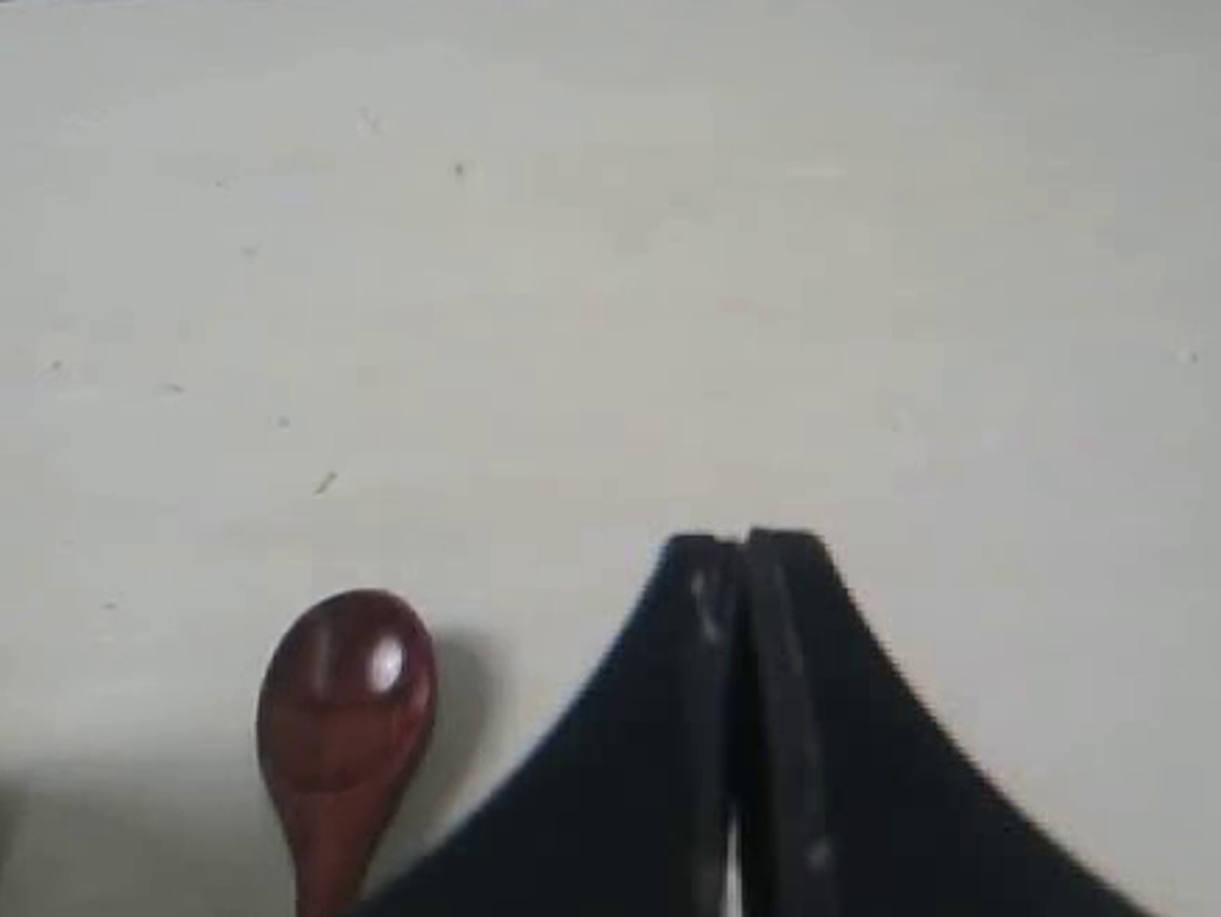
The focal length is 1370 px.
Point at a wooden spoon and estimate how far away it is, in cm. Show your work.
Position in the image: (347, 709)
Edge pixels: (258, 728), (400, 793)
Apparent size = sqrt((400 - 258)^2 + (793 - 728)^2) = 156 px
Physical size ≈ 3.5 cm
Distance from the camera = focal length * physical size / apparent size = 1370 * 3.5 / 156 = 30.7 cm
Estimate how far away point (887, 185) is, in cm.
50.6
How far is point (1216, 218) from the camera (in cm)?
48.4
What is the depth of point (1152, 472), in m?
0.38
